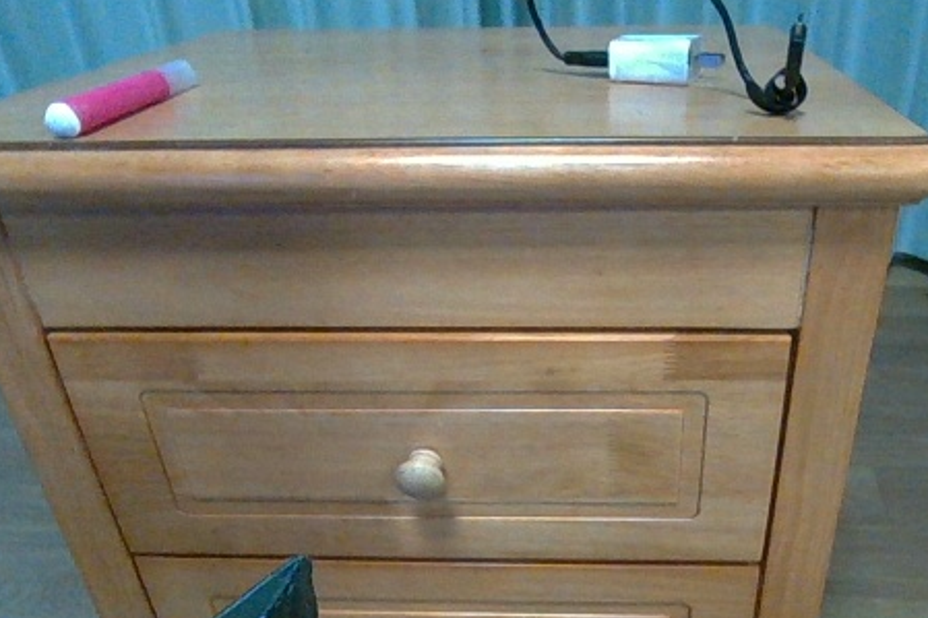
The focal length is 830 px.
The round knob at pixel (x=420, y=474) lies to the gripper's left.
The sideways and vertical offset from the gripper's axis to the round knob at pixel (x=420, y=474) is 0.09m to the left and 0.17m down.
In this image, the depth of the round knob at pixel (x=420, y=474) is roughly 0.42m.
